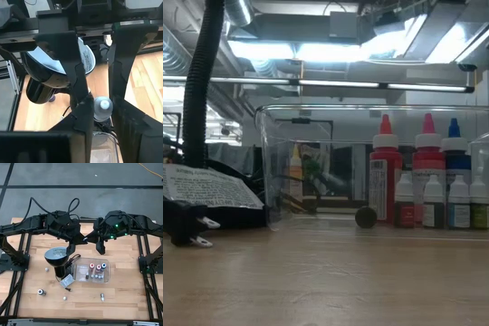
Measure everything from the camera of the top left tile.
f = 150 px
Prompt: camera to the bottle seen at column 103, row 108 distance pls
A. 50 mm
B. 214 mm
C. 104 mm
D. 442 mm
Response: C.

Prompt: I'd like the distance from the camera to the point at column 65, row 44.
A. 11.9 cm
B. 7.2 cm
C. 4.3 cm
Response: A.

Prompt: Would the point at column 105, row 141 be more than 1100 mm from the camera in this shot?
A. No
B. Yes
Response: A.

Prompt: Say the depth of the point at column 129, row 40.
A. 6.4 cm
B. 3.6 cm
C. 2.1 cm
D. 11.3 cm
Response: D.

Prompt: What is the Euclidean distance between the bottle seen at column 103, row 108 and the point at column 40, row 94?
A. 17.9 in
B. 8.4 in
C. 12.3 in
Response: B.

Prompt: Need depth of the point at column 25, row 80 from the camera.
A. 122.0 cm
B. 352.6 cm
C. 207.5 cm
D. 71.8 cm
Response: D.

